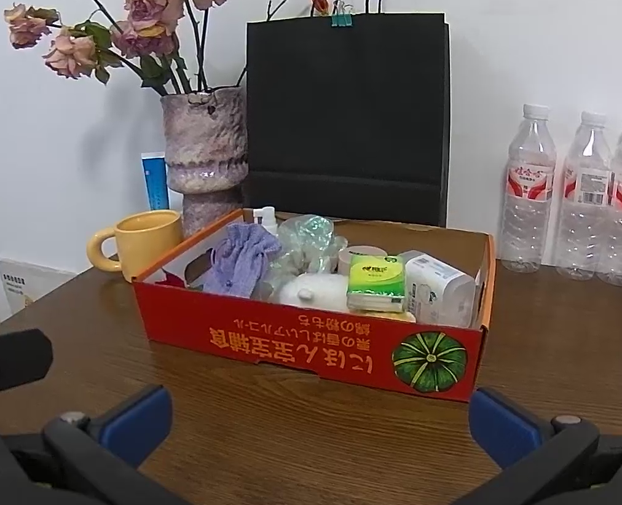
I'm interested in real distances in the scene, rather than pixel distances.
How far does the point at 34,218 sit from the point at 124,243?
0.654 m

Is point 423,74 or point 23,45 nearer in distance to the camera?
point 423,74

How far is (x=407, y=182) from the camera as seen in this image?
1.713 ft

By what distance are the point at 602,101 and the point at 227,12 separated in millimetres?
568

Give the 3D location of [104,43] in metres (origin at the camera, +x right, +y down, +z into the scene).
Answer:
(-0.301, -0.307, 0.568)

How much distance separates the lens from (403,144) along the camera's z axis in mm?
509

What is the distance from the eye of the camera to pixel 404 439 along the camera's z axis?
311 millimetres

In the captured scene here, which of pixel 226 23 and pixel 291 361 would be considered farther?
pixel 226 23

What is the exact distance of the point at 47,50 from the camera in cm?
81.9

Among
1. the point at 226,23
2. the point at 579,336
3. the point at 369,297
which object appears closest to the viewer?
the point at 369,297

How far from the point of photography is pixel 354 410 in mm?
344

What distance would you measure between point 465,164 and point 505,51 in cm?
17.0

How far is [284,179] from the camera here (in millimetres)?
582

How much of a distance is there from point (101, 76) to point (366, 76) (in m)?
0.362

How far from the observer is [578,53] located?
19.11 inches

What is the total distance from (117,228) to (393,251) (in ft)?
1.178

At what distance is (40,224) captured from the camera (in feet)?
3.327

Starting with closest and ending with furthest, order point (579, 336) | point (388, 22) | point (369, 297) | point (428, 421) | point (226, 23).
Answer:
point (428, 421)
point (369, 297)
point (579, 336)
point (388, 22)
point (226, 23)

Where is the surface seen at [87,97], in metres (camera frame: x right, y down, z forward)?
(-0.455, -0.321, 0.818)

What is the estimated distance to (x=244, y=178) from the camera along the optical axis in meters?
0.660

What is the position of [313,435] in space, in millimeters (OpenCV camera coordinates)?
(1, 135, 320)

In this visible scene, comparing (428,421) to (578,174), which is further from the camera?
(578,174)

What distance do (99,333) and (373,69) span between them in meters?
0.429
